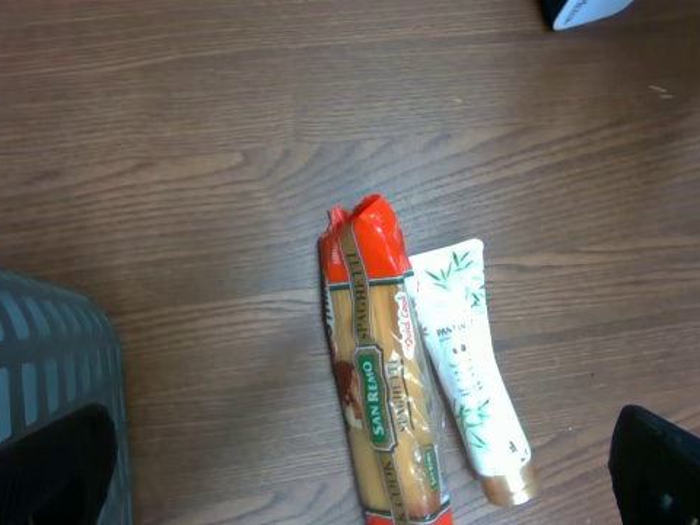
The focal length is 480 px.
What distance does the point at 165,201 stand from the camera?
15.24 inches

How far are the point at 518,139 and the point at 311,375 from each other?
282mm

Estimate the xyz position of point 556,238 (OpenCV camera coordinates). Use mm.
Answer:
(189, -22, 431)

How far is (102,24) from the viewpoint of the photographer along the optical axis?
1.285ft

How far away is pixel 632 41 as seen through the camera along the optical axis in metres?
0.457

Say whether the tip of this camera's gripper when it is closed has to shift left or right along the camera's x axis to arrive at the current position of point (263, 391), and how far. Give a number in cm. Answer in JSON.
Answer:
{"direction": "left", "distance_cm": 7.1}

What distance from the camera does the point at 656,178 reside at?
45.0 cm

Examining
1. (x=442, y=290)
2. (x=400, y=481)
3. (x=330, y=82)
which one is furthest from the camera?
(x=330, y=82)

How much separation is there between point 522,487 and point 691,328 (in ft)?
0.778

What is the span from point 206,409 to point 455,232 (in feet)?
0.840

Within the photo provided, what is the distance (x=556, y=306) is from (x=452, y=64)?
0.786 feet

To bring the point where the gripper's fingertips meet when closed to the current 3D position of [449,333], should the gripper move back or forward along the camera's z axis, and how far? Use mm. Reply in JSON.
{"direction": "forward", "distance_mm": 275}

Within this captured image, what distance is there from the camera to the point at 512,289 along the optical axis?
0.421m

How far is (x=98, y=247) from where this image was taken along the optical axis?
1.238 feet

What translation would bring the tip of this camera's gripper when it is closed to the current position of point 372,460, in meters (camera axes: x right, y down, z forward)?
(0.017, 0.115, 0.261)

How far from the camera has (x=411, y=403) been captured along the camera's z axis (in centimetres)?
35.3

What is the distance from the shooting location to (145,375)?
1.229ft

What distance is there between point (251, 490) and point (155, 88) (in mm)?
338

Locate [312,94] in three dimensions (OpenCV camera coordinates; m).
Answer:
(-0.032, -0.146, 0.410)

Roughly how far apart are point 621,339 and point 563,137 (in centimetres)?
19.5

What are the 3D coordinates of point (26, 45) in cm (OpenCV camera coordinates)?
(-26.0, -17.5, 38.2)

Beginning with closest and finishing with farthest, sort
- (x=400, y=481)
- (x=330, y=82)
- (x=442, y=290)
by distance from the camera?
(x=400, y=481), (x=442, y=290), (x=330, y=82)

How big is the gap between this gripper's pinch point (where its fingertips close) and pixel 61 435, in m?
0.051

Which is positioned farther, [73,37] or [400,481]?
[73,37]

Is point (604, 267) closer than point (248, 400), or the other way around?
point (248, 400)

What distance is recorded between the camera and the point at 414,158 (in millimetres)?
418
